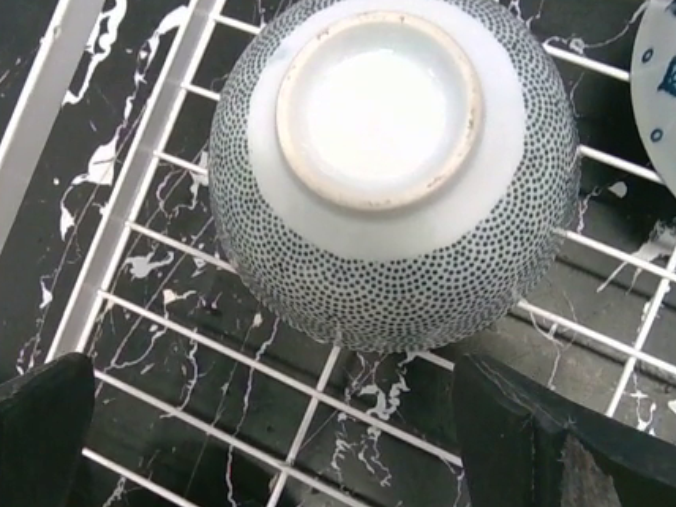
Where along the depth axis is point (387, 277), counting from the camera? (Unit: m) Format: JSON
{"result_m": 0.158}
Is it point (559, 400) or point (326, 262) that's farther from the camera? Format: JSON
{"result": "point (326, 262)"}
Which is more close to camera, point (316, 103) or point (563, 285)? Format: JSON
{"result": "point (316, 103)"}
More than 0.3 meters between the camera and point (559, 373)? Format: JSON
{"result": false}
